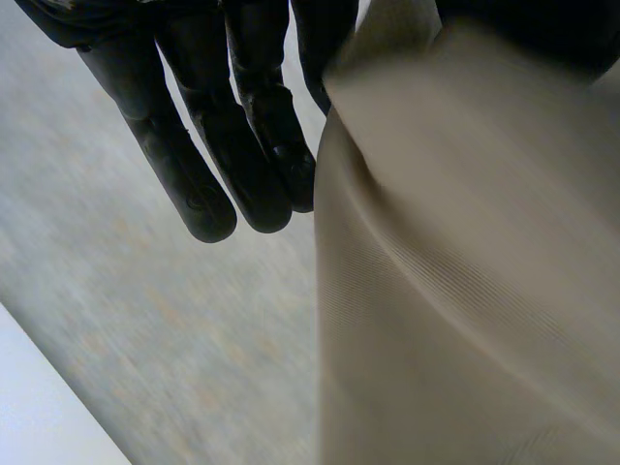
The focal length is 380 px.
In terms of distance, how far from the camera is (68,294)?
2.390ft

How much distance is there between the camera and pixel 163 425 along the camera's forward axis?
2.320 feet

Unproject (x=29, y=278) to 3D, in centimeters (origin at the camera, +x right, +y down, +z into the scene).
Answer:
(-54.3, 8.3, 72.7)

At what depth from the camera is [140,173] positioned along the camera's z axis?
0.78 meters

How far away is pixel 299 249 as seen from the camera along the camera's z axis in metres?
0.79

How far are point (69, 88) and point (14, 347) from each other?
527 millimetres

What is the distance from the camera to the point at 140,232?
0.76 meters

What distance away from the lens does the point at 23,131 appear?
2.533ft

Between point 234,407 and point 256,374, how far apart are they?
2.83 inches

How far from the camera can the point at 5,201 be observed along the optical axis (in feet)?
2.45

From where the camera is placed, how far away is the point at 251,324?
2.467ft

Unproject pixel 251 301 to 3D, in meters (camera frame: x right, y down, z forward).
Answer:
(-0.119, 0.132, 0.759)

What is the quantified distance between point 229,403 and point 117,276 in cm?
32.9

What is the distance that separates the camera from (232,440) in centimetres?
71.4

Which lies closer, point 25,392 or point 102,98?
point 25,392

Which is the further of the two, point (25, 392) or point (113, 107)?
point (113, 107)

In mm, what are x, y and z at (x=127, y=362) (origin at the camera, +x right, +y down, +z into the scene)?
(-349, 242, 719)

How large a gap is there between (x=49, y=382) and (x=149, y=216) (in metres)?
0.35

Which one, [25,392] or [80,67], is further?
[80,67]

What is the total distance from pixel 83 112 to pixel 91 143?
71 mm

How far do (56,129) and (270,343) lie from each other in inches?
24.50
